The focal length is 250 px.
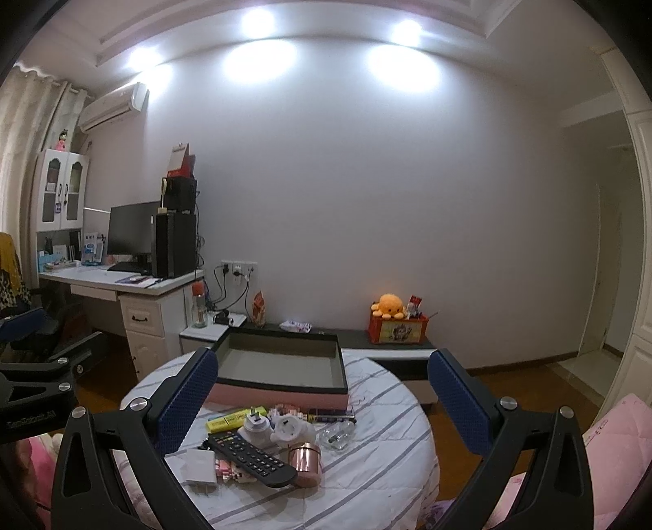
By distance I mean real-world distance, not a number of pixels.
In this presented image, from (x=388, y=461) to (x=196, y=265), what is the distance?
61.36 inches

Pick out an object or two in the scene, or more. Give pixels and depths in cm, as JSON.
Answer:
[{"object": "copper-coloured cylinder", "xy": [305, 462], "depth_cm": 25.2}, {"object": "tray", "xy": [281, 393], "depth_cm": 38.8}, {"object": "remote control", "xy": [253, 458], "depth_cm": 24.4}, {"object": "highlighter", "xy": [230, 419], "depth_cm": 32.5}]

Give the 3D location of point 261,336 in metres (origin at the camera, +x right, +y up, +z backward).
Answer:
(-0.149, -0.143, -0.609)

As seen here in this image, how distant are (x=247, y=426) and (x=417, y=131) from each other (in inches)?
69.13

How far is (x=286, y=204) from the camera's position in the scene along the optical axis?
4.819ft

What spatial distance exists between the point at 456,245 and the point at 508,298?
2.211 ft

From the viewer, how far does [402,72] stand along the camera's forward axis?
1.278 meters

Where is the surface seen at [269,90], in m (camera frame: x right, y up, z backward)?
(-0.347, 1.279, -1.323)

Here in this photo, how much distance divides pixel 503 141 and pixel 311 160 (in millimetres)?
1517

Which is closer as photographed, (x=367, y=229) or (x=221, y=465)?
(x=221, y=465)

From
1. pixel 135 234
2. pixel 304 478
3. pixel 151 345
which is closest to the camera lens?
pixel 304 478

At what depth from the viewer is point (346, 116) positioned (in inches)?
53.54

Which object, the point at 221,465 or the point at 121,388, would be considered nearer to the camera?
the point at 221,465

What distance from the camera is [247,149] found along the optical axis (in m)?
1.404

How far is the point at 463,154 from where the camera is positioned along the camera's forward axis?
4.540ft

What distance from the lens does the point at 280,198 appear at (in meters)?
1.461

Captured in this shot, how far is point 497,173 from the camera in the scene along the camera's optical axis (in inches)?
54.95

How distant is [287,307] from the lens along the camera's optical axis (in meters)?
1.586
